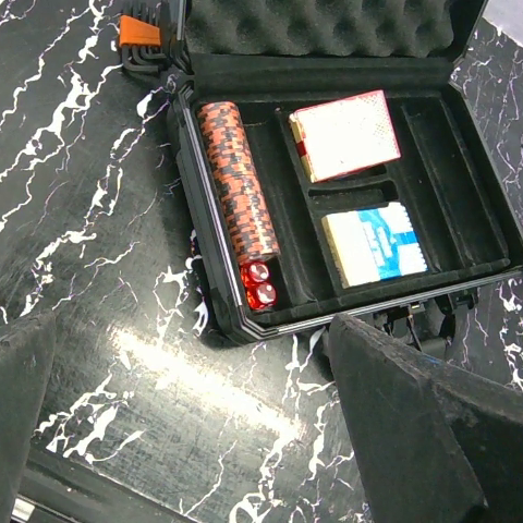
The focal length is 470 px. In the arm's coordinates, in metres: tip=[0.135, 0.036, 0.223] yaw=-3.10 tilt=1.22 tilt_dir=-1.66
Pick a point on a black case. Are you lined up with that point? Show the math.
Black case: at (214, 65)
Spot straight below the gripper: (99, 377)
Offset right in the image ≈ 0.066 m
Offset up in the image ≈ 0.241 m
Image right, in the arm's axes = (cos(yaw), sin(yaw)) = (cos(-3.10), sin(-3.10)) = (-0.999, -0.042)
Image up, in the arm's axes = (-sin(yaw), cos(yaw)) = (0.042, -0.999)
Move = offset right × image right + offset up × image up = 0.066 × (-0.999, -0.042) + 0.241 × (0.042, -0.999) = (-0.056, -0.244) m
Target = tip + move = (0.135, 0.036) + (-0.056, -0.244) = (0.079, -0.208) m
Distance to move = √((-0.056)² + (-0.244)²) = 0.250 m
Lined up (within 0.02 m)? 0.250 ≥ 0.02, so no
